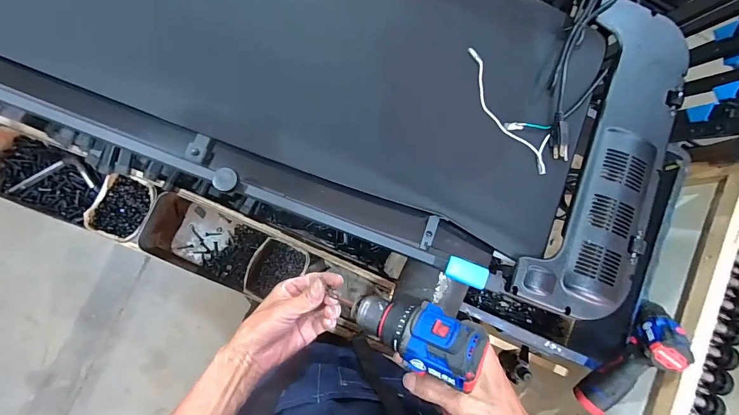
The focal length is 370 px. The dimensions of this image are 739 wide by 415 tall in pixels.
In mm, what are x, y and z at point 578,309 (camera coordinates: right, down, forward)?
(282, 138, 494)

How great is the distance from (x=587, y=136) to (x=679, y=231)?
44.3 centimetres

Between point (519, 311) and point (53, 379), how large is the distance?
148.4cm

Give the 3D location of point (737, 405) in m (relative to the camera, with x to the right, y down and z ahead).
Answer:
(1.021, 0.550, 1.015)

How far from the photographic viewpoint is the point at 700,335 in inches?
23.77

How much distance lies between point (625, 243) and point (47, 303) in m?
1.682

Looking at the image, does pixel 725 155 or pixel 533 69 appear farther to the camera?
pixel 725 155

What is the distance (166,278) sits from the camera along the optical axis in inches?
51.49

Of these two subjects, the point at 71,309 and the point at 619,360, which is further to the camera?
the point at 71,309

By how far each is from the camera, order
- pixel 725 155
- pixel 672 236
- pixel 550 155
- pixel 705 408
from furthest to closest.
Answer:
pixel 705 408 > pixel 672 236 > pixel 725 155 > pixel 550 155

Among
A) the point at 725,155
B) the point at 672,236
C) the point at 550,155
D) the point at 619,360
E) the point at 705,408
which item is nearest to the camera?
the point at 550,155

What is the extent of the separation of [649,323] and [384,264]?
1.600 feet

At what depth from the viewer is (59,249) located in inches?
50.47

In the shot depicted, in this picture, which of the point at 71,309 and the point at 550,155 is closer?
the point at 550,155

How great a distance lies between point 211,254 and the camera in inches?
30.57

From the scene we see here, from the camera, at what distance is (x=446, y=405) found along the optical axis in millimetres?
361

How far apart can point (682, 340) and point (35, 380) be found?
177.2 cm

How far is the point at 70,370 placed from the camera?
48.24 inches

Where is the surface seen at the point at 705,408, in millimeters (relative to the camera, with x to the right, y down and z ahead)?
(935, 559, 1017)

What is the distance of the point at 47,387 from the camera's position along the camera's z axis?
1220 millimetres

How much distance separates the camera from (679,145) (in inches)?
28.85

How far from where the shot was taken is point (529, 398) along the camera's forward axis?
85.3 cm

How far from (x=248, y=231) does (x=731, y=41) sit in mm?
1006
